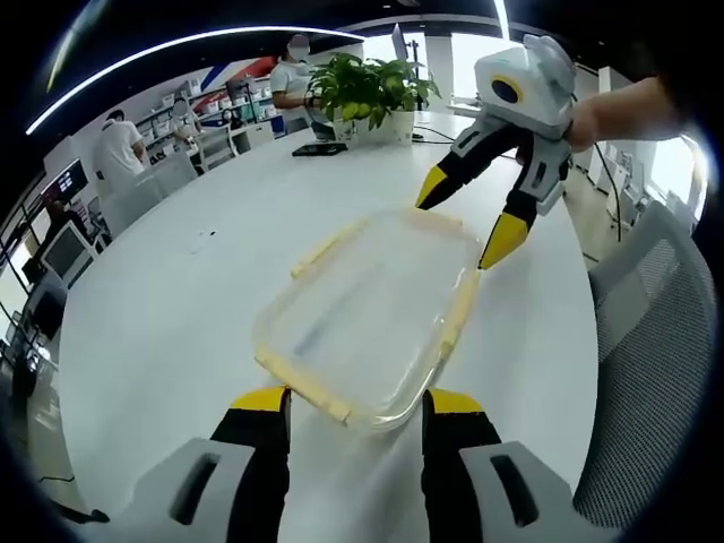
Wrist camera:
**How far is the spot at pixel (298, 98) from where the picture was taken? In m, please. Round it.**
approx. 1.14 m

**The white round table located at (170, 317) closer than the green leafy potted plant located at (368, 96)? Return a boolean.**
true

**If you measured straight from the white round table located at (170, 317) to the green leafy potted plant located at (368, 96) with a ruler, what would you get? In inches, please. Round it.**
approx. 27 in

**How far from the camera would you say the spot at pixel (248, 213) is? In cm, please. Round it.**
approx. 40 cm

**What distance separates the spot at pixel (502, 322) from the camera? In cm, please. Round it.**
approx. 20 cm

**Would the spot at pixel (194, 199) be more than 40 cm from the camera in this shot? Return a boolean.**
true

